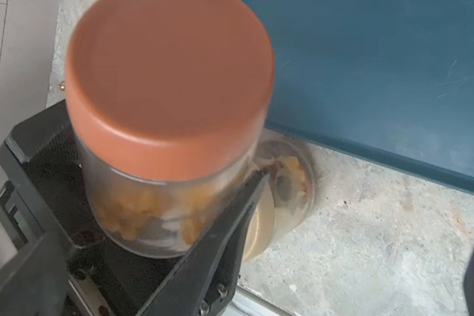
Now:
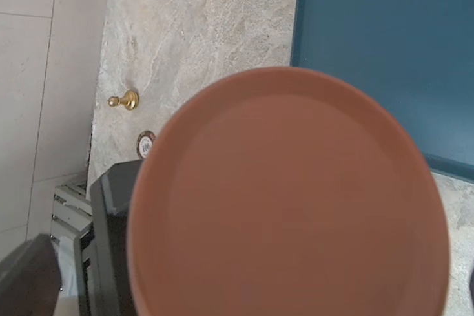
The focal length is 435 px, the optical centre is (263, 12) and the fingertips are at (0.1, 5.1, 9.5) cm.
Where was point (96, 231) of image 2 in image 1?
[14, 182]
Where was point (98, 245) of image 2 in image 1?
[20, 189]
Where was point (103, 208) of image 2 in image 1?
[15, 162]
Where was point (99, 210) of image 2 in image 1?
[12, 165]
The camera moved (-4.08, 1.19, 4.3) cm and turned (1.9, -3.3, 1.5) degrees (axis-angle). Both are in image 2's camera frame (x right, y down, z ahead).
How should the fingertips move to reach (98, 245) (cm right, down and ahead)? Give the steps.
Match in image 1: (20, 189)
Lens distortion: small
With the camera's turn undone = (20, 189) rotated by (-1.9, 3.3, -1.5) degrees = (54, 206)
Shift in x = 54 - 98 = -44 px
Pixels from centre = 54 - 263 = -209 px
Depth = (focal length * move right - pixels from centre * move ahead) / shift = (435 * (-4.08) - (-209) * 4.3) / (-44) = (-1774.8 - (-898.7)) / (-44) = -876.1 / (-44) = 19.9 cm
Right of the camera: about -7.5 cm
Down from the camera: about 9.8 cm
Offset = (right, down, depth) - fingertips = (-7.5, 9.8, 19.9) - (0.1, 5.1, 9.5) = (-7.6, 4.7, 10.4) cm
Is that point where the fingertips would close? no
